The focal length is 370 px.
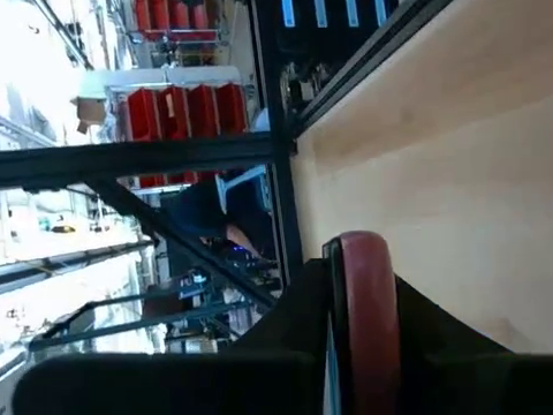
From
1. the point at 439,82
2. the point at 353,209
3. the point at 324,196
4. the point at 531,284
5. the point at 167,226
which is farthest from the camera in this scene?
the point at 167,226

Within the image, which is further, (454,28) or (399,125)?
(399,125)

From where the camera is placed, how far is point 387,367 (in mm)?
64

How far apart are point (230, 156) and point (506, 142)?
0.388 metres

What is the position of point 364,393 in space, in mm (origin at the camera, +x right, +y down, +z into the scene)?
(15, 32, 63)

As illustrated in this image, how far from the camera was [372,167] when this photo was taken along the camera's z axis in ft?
0.835

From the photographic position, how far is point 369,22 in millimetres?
446

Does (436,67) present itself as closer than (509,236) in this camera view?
No

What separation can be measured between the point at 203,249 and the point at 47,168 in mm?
199

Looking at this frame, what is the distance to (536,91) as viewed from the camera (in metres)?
0.119

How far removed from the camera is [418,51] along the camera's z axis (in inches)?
7.22

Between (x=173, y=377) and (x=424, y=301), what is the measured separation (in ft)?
0.179

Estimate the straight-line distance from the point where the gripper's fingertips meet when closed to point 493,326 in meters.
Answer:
0.093

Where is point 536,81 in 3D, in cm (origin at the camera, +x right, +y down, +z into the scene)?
(8.9, -4.3, 11.9)

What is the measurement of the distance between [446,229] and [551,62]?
89 mm

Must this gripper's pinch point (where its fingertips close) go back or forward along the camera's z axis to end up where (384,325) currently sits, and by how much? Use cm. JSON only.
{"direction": "back", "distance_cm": 4.3}

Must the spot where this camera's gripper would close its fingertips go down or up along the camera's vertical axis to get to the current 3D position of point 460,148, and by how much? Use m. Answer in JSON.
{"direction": "up", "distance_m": 0.047}

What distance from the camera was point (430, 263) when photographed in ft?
0.645

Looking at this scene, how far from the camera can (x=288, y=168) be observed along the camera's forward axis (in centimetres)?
49.9

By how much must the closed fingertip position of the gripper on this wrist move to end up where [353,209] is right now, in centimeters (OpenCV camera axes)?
(4.2, -1.8, 19.2)

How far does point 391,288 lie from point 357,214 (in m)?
0.229

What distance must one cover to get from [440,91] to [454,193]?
4.8cm

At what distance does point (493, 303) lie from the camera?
152 millimetres

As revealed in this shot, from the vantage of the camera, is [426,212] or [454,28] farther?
[426,212]

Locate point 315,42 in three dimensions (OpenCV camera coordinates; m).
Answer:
(0.048, -0.202, 0.455)

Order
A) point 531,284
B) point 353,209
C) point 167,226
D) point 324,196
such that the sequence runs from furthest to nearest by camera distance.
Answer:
point 167,226
point 324,196
point 353,209
point 531,284

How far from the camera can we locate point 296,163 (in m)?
0.467
